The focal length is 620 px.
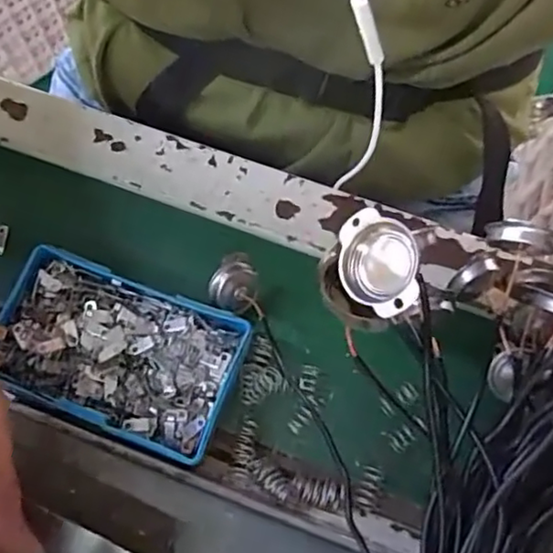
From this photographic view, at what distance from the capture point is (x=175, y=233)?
0.358m

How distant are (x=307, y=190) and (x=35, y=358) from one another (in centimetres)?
16.5

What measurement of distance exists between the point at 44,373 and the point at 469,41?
0.775ft

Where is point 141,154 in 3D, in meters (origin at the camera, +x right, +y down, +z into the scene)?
(-0.077, -0.068, 0.340)

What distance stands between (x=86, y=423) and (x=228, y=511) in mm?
77

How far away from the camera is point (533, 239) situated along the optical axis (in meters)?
0.236

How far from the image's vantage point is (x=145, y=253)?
35.3 centimetres

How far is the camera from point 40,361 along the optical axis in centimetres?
29.0

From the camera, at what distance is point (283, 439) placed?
0.978ft

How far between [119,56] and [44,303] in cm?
17.1

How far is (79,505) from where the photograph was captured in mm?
253

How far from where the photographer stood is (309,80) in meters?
0.342

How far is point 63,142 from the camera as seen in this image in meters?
0.338

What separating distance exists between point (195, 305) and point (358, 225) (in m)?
0.114

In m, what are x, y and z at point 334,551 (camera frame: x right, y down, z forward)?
(0.023, 0.116, 0.260)

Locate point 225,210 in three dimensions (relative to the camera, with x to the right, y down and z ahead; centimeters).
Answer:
(-2.9, -3.5, 33.1)

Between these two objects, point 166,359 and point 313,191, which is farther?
point 313,191

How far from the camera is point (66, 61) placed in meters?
0.479

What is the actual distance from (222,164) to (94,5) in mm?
150
